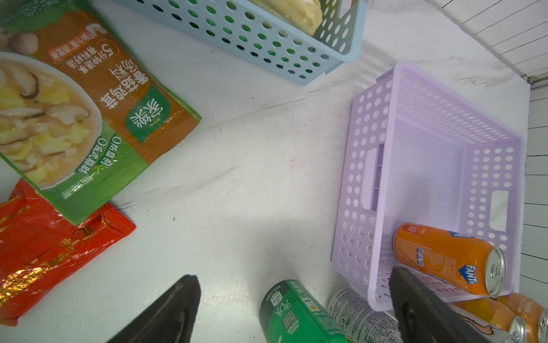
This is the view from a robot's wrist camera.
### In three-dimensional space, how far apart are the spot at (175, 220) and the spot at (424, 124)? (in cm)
39.5 centimetres

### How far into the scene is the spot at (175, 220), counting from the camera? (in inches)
7.6 inches

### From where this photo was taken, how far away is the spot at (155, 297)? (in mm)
188 millimetres

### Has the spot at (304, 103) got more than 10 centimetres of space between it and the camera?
Yes

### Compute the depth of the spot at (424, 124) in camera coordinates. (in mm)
330 millimetres

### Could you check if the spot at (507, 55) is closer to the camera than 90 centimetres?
Yes

